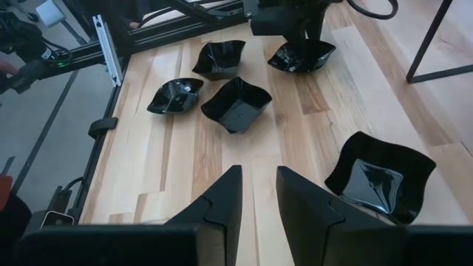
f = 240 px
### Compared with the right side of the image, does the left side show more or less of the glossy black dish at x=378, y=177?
less

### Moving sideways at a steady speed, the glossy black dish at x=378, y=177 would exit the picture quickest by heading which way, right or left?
right

